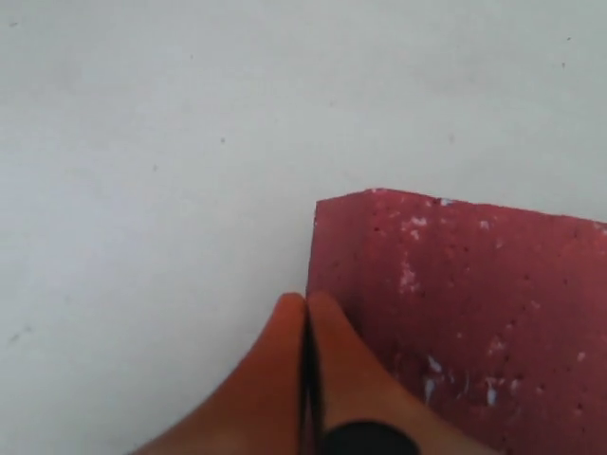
(1) From the camera, how far is pixel (216, 110) in centimeters?
Solution: 16.7 cm
(2) please estimate depth for pixel (550, 299)
Measure in centimeters.
Solution: 11.4 cm
(3) Depth estimate for pixel (323, 21), please. Measure in centimeters.
Solution: 18.4 cm
(4) Depth estimate for pixel (319, 140), please. Measure in centimeters.
Solution: 17.7 cm
(5) What distance is pixel (378, 162) from the camera at in centimeters?
Solution: 18.4 cm
